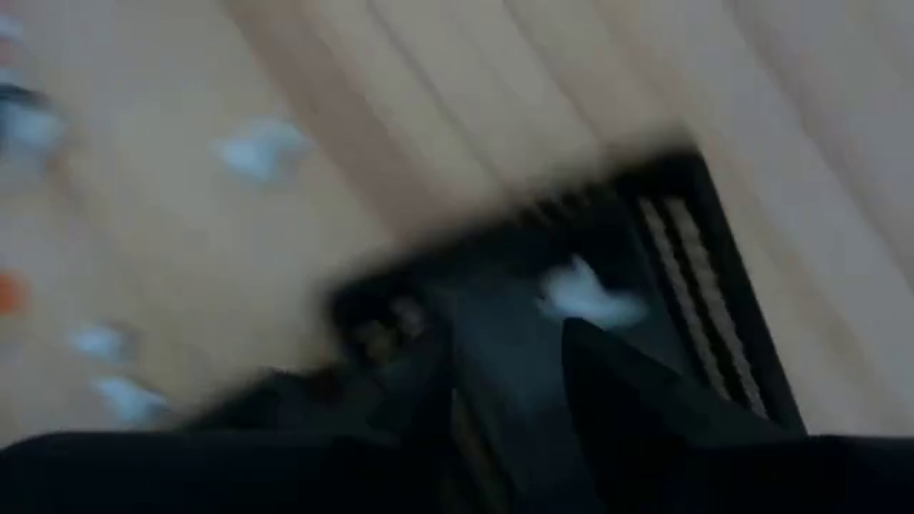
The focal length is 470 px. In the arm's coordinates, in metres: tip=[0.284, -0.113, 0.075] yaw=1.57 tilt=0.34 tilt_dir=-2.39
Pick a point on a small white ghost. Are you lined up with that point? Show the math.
Small white ghost: pixel (614, 309)
Spot straight below the gripper: (531, 284)
Offset right in the image ≈ 0.029 m
Offset up in the image ≈ -0.004 m
Image right, in the arm's axes = (cos(yaw), sin(yaw)) = (cos(1.57), sin(1.57)) = (0.001, 1.000)
Image up, in the arm's axes = (-sin(yaw), cos(yaw)) = (-1.000, 0.001)
Move = offset right * image right + offset up * image up = 0.029 * (0.001, 1.000) + (-0.004) * (-1.000, 0.001) = (0.004, 0.029) m
Goal = tip + move = (0.284, -0.113) + (0.004, 0.029) = (0.288, -0.084) m
Distance to move = sqrt(0.004^2 + 0.029^2) = 0.029 m
Lined up (within 0.02 m)? 0.029 >= 0.02, so no
